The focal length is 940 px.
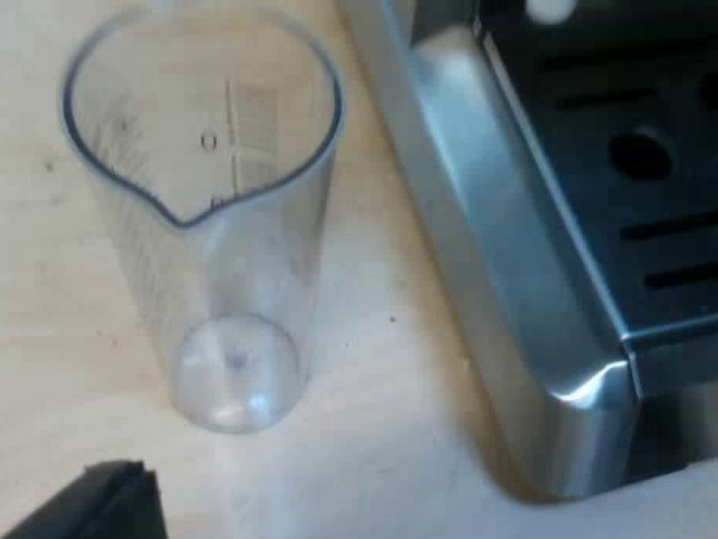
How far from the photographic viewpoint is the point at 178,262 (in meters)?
0.19

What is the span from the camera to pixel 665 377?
0.22 meters

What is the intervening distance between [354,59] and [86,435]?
0.17m

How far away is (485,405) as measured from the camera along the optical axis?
27.8 cm

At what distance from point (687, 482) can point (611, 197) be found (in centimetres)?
8.8

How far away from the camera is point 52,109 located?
1.069 feet

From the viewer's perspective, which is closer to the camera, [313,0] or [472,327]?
[472,327]

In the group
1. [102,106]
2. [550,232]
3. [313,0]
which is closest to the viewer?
[102,106]

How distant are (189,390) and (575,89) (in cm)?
13.7

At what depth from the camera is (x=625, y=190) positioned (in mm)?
252

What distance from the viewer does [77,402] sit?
10.64 inches

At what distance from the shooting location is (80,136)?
18.3 cm

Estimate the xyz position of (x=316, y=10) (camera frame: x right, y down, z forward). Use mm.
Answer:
(-15, -97, 362)

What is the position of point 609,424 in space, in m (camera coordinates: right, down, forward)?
(0.061, 0.038, 0.225)

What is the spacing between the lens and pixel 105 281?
29.2 cm

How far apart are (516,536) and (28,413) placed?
0.14m

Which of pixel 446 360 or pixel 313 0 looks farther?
pixel 313 0

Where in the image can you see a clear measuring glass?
(206, 209)
